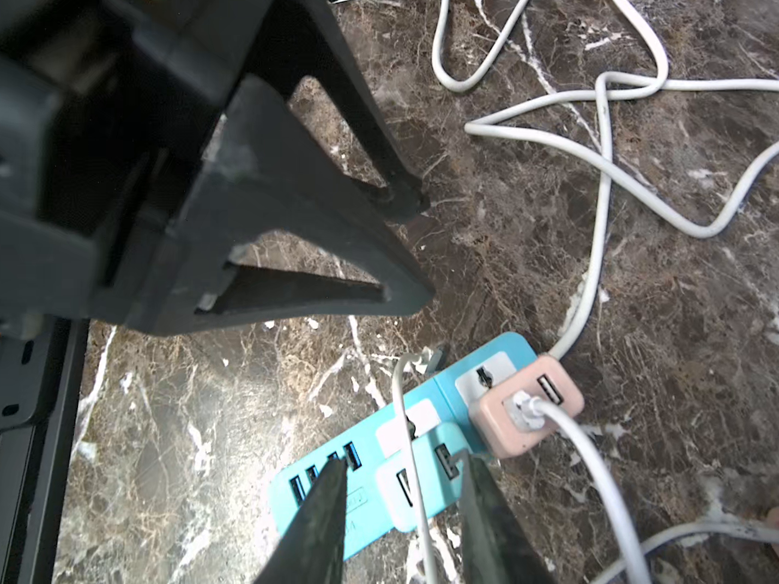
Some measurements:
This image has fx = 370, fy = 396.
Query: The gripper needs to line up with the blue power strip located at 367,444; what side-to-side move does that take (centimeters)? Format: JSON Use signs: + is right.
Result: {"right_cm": -1.7}
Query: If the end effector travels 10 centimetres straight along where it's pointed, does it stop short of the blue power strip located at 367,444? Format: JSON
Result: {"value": false}
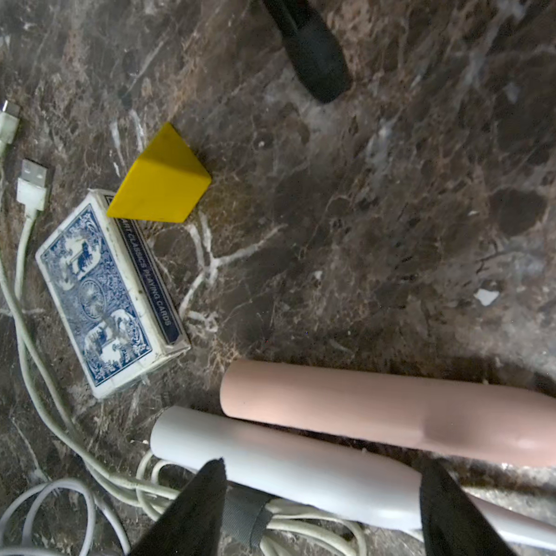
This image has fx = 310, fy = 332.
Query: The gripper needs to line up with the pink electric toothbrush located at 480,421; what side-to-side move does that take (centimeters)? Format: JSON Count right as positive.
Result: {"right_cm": 5.2}
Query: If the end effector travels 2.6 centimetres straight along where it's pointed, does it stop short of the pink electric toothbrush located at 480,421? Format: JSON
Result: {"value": false}
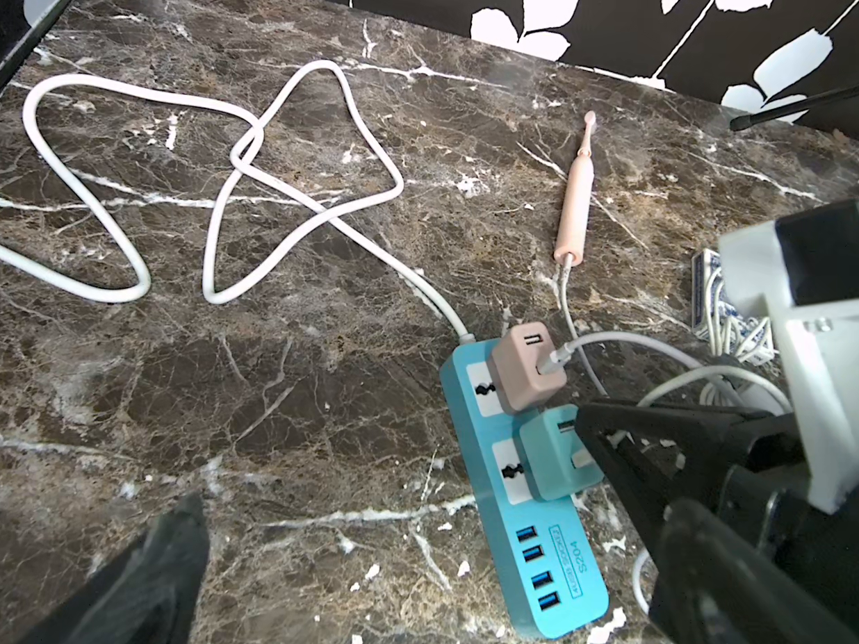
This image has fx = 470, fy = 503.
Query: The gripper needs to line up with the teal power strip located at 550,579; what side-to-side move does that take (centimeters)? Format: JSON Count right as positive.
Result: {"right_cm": 7.0}
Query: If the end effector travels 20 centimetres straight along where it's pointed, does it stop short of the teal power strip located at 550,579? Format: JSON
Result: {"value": false}
